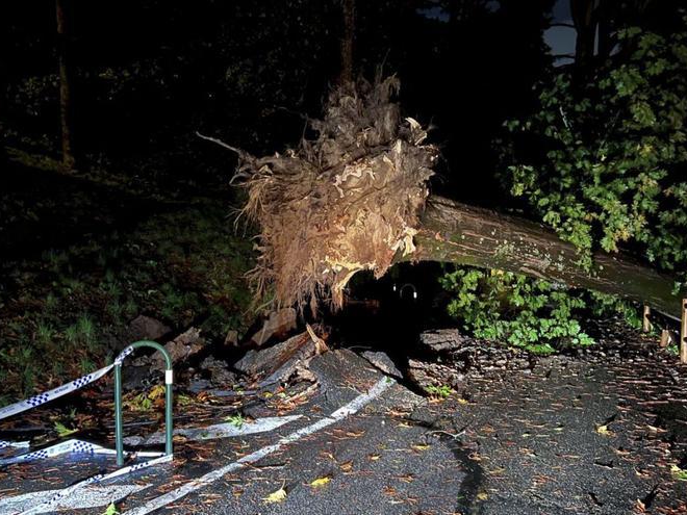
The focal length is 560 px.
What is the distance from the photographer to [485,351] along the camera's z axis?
827cm

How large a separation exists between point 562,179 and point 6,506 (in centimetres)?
762

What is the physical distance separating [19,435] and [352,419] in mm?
3344

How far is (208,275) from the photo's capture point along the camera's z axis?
36.9 feet

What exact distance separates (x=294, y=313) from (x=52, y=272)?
171 inches

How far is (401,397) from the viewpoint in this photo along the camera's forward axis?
6148 millimetres

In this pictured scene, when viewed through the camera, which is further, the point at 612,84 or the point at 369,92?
the point at 612,84

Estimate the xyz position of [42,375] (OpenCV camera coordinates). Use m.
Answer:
(-3.88, 1.51, 7.10)

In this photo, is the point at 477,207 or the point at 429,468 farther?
the point at 477,207

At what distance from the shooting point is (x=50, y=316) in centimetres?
814

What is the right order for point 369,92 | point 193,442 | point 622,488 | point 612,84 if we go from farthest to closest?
point 612,84
point 369,92
point 193,442
point 622,488

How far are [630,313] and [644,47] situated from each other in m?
4.32

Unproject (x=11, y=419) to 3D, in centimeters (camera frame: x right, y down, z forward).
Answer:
(-358, 175, 594)

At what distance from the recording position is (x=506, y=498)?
419 centimetres

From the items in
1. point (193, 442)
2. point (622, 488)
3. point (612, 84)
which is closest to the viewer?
point (622, 488)

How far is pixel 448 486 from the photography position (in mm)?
4381

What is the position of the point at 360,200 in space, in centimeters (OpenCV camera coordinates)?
(20, -67, 652)

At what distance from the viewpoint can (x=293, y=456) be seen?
489 centimetres

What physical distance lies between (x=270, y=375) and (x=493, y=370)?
2946 mm

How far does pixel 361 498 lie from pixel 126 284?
696 cm

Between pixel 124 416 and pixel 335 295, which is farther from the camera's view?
pixel 335 295

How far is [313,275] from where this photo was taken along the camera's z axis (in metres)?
7.10

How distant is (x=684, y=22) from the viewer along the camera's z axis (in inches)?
301
